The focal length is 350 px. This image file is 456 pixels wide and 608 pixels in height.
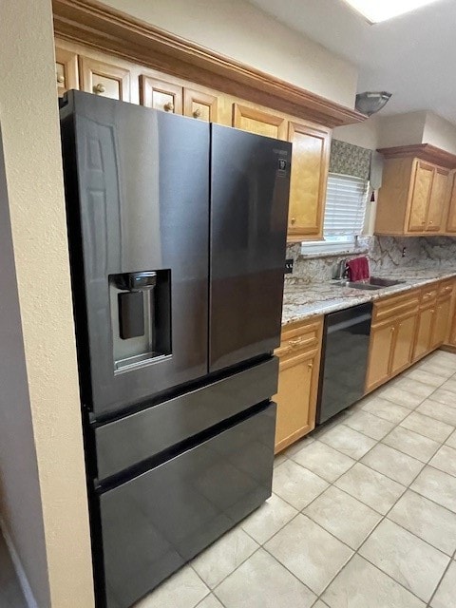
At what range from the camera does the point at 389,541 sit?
1.71 metres

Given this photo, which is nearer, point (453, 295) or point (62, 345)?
point (62, 345)

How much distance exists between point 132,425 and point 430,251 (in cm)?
464

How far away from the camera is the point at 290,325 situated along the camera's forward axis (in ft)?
6.61

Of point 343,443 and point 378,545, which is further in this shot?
point 343,443

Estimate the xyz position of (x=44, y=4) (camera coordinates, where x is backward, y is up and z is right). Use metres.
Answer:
(-0.79, 0.67, -0.41)

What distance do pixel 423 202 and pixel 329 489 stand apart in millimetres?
3086

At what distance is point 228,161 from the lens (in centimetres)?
125

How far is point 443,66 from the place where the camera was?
234 cm

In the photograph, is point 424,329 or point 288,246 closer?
point 288,246

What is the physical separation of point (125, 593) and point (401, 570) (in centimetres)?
118

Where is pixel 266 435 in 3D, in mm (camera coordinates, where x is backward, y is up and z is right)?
(-1741, -646, 189)

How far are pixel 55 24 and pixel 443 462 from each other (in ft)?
9.84

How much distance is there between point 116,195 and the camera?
1.00 meters

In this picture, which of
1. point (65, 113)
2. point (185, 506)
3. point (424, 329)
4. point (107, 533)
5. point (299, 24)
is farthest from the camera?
point (424, 329)

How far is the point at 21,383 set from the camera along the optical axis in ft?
3.25

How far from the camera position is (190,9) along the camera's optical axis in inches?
62.8

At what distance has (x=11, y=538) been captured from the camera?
5.09 ft

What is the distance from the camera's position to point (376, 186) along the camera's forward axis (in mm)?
3566

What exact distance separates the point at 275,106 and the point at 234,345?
1.40 m

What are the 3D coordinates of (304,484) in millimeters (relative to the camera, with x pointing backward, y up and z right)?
(-2072, -1052, 447)

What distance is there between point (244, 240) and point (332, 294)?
1.49m

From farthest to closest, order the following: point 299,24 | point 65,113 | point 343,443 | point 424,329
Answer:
point 424,329 > point 343,443 > point 299,24 > point 65,113
